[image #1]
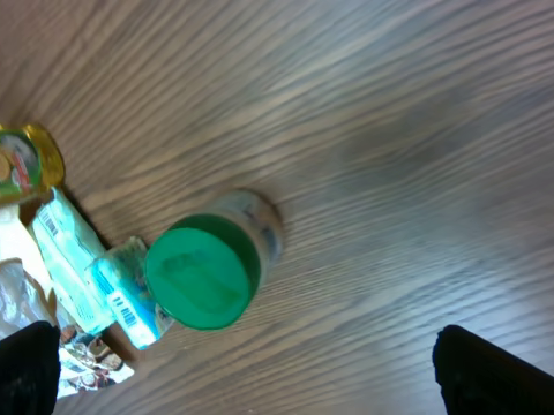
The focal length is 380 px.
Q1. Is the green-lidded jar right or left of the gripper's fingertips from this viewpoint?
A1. left

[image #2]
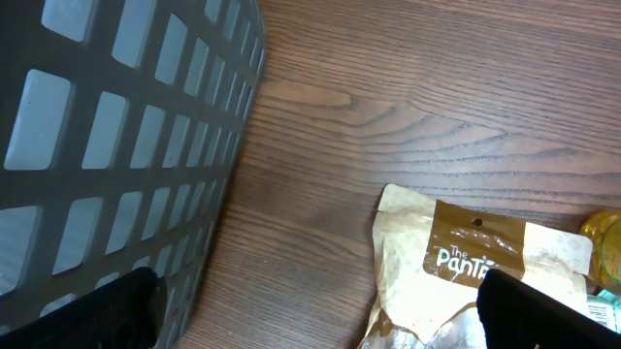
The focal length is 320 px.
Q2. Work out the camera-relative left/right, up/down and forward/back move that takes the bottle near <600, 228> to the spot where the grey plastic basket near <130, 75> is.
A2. left by 11.3 inches, then up by 3.1 inches, then back by 4.0 inches

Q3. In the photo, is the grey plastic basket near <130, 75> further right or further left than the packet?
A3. left

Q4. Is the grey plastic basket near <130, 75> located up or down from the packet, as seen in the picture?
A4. up

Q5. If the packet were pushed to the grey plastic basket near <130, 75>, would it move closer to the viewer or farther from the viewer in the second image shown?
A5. closer

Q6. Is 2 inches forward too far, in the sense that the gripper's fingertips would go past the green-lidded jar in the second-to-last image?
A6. no

